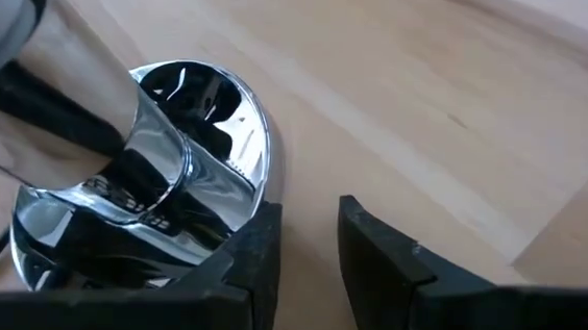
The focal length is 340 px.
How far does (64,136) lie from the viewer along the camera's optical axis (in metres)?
0.073

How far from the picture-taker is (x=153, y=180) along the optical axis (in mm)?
98

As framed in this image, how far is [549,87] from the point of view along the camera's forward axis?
0.111 metres

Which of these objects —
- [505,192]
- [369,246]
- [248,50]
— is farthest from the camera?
[248,50]

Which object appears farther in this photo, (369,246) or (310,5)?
(310,5)

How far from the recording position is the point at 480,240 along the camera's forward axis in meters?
0.097

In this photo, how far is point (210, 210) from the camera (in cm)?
10.8

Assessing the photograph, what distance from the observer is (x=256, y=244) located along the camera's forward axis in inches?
2.92

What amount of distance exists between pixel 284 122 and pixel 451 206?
0.063 metres

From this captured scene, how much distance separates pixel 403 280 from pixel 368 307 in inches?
0.93

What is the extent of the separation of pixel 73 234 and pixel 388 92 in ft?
0.386

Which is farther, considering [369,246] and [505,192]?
[505,192]

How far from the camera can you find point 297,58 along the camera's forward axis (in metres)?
0.141

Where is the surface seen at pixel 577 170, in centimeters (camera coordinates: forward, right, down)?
(9.8, 8.0, 0.1)

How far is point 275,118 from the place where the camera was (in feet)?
0.417

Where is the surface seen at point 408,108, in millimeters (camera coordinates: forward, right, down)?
(120, 40, -20)

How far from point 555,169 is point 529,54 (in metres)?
0.043

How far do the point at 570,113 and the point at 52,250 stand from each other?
0.553 ft

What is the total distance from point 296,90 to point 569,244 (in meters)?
0.097

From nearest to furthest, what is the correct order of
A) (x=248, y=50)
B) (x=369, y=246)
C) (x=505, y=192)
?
(x=369, y=246) → (x=505, y=192) → (x=248, y=50)

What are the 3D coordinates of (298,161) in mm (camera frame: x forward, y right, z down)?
(119, 1, -1)

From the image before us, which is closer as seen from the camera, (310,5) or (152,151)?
(152,151)

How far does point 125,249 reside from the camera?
0.350 feet
